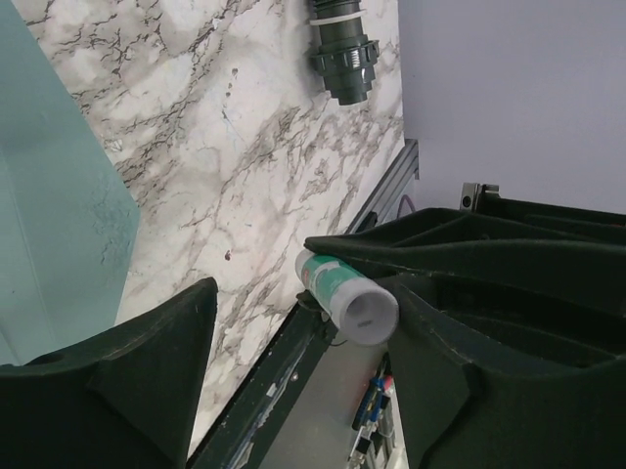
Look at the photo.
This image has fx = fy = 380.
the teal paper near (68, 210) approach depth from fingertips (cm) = 7.3
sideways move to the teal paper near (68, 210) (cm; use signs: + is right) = -13.7
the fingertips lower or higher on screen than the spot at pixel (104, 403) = higher
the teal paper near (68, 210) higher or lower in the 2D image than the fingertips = higher
